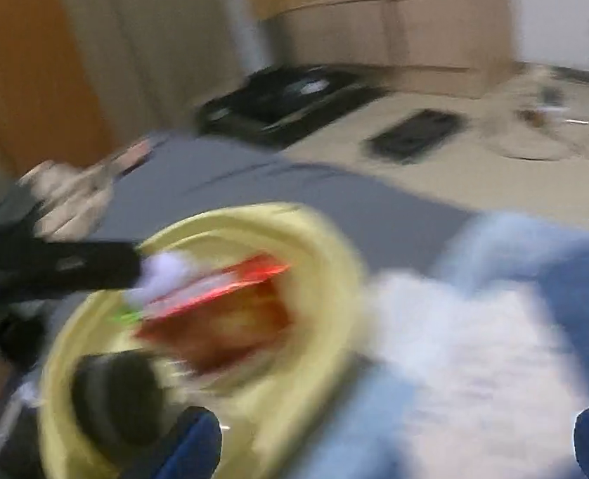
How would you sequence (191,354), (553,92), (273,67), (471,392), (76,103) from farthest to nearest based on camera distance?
(273,67)
(76,103)
(553,92)
(191,354)
(471,392)

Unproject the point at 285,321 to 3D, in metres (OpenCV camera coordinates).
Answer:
(-0.006, 0.047, 0.249)

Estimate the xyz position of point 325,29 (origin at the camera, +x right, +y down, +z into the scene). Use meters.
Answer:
(0.101, -0.994, 1.904)

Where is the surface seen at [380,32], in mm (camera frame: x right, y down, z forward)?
(322, -889, 1691)

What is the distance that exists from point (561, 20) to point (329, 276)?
5.923ft

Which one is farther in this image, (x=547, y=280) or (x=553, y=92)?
(x=553, y=92)

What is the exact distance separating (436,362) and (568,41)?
1.832 metres

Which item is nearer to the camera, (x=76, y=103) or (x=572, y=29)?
(x=572, y=29)

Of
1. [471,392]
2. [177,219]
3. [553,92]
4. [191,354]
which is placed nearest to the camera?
[471,392]

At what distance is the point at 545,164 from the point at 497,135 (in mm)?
239

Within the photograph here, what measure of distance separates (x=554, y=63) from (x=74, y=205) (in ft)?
6.090

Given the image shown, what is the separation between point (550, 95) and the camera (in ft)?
4.235

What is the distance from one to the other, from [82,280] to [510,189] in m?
1.112

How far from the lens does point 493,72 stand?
155.7 centimetres

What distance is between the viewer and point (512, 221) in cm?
26.9

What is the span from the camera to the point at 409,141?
1321 mm

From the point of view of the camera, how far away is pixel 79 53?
1601 mm

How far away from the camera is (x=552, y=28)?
1448 mm

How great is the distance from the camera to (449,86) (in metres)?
1.612

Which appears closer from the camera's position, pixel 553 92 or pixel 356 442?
pixel 356 442

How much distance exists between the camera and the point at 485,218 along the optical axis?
0.923 ft

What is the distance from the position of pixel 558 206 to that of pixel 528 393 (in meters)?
0.930

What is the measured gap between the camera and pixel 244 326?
9.57 inches
